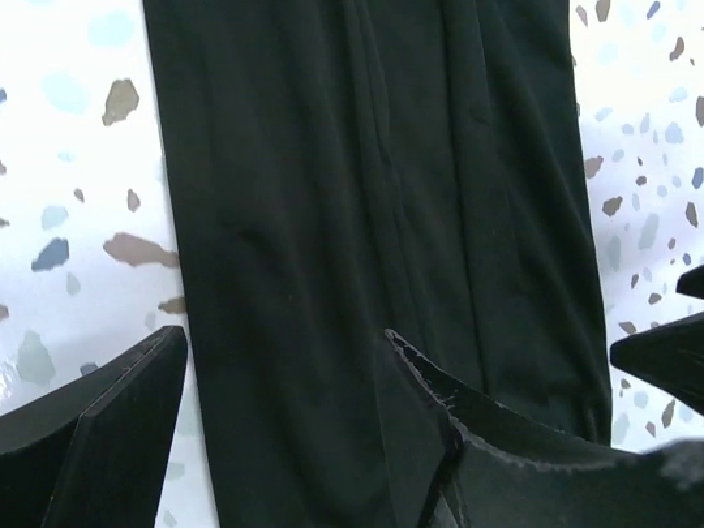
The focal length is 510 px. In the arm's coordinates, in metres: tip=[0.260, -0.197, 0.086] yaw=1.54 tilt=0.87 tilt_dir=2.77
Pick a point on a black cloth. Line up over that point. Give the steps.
Black cloth: pixel (366, 94)
Spot straight below the gripper: (220, 307)
Gap right in the image ≈ 0.065 m
Gap up in the image ≈ 0.096 m
Image right, in the arm's axes = (cos(yaw), sin(yaw)) = (cos(1.54), sin(1.54)) = (0.031, 1.000)
Image up, in the arm's axes = (-sin(yaw), cos(yaw)) = (-1.000, 0.031)
Move = gap right × image right + gap up × image up = 0.065 × (0.031, 1.000) + 0.096 × (-1.000, 0.031) = (-0.094, 0.068) m
New position = tip + move = (0.260, -0.197) + (-0.094, 0.068) = (0.166, -0.129) m
Distance to move = √((-0.094)² + 0.068²) = 0.116 m
Lined up already (within 0.02 m)? 0.116 ≥ 0.02, so no
